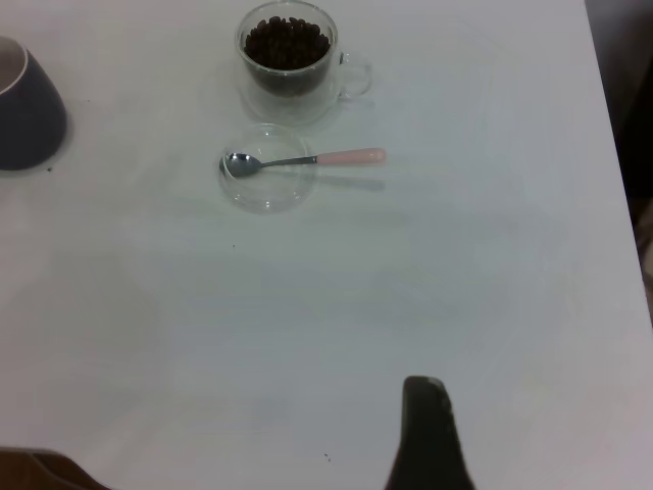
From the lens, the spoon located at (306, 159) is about 55.8 centimeters away.
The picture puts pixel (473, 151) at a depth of 56.7 centimeters.
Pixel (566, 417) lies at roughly 45.9 centimeters from the camera.
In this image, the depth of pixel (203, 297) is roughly 49.8 centimeters.
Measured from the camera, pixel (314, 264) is 51.3 centimeters away.
